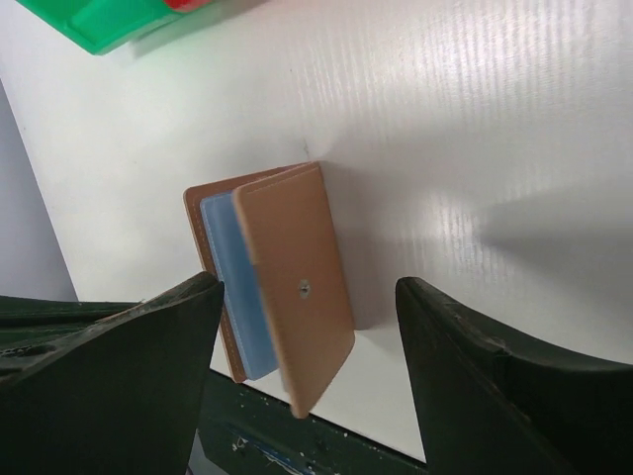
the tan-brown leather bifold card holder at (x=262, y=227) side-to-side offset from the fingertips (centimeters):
1.9 to the left
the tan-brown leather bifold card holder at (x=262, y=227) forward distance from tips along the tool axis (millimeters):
22
